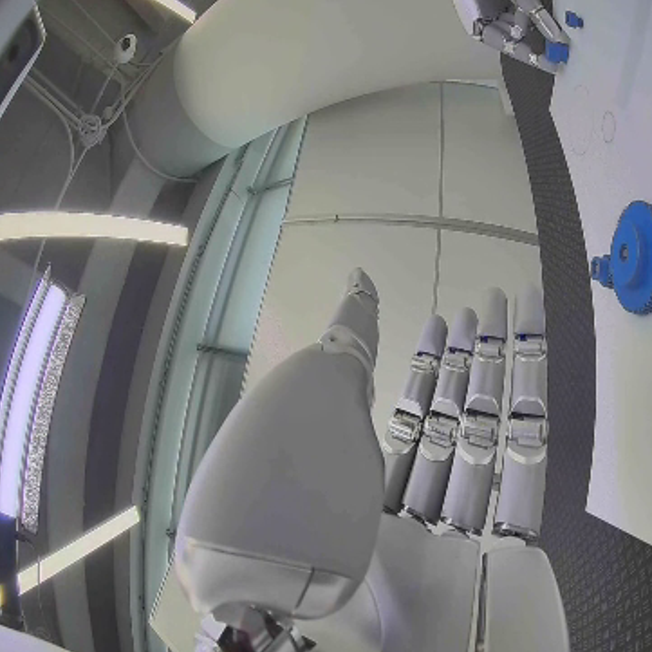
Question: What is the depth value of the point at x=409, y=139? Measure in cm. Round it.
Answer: 100 centimeters

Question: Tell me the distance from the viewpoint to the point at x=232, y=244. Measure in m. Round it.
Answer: 2.06 meters

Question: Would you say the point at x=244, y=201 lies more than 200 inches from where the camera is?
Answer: no

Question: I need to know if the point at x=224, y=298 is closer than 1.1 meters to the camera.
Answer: no

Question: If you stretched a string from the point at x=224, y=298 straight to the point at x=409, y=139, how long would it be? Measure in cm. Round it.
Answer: 166 centimeters

